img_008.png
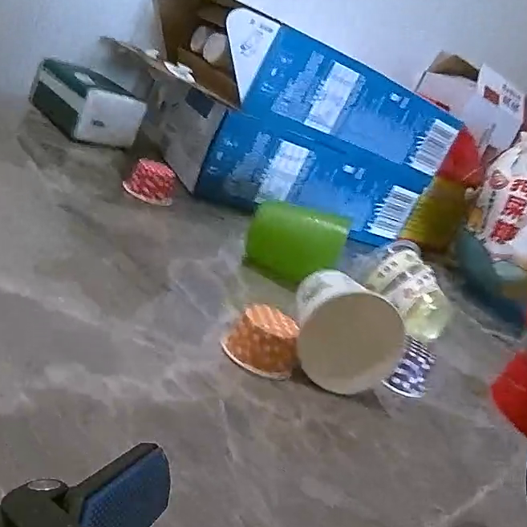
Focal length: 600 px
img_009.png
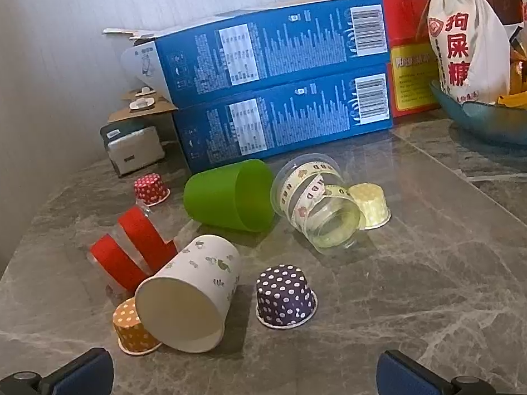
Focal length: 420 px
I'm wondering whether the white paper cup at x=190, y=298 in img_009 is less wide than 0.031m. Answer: no
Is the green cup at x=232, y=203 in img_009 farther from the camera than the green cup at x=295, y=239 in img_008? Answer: no
